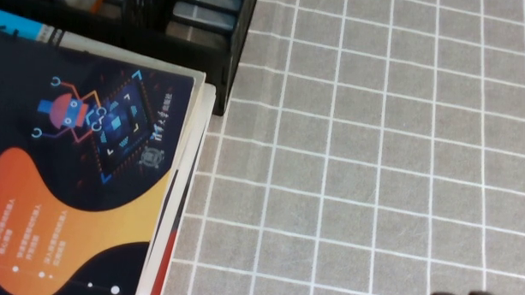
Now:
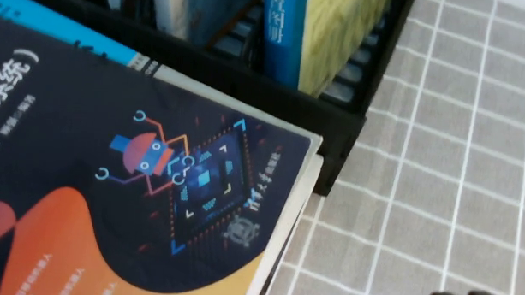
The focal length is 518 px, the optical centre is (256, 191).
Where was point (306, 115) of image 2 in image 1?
[191, 55]
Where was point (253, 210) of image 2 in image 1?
[157, 141]
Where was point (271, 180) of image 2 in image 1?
[167, 116]
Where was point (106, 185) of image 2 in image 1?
[42, 141]
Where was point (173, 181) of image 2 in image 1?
[92, 129]
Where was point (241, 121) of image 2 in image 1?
[138, 72]
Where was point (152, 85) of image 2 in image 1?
[60, 54]
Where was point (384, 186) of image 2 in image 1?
[274, 98]
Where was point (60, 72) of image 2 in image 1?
out of view
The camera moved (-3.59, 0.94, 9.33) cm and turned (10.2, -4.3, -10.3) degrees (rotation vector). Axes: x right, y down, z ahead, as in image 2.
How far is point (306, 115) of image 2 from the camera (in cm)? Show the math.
Match in image 1: (191, 55)
Lens distortion: small
With the camera's turn undone = (191, 55) rotated by (-10.2, 4.3, 10.3) degrees = (248, 145)
Disparity in x = 248 - 306 = -58 px
Pixels from centre = 248 - 256 = -8 px
Depth = (focal length × move right - pixels from centre × move ahead) / disparity = (518 × (-3.59) - (-8) × 9.33) / (-58) = (-1859.62 - (-74.64)) / (-58) = -1784.98 / (-58) = 30.8 cm
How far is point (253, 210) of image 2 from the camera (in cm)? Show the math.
Match in image 1: (157, 141)
Lens distortion: small
With the camera's turn undone = (157, 141) rotated by (-10.2, 4.3, 10.3) degrees = (199, 220)
Disparity in x = 199 - 253 = -54 px
Pixels from centre = 199 - 256 = -57 px
Depth = (focal length × move right - pixels from centre × move ahead) / disparity = (518 × (-3.59) - (-57) × 9.33) / (-54) = (-1859.62 - (-531.81)) / (-54) = -1327.81 / (-54) = 24.6 cm
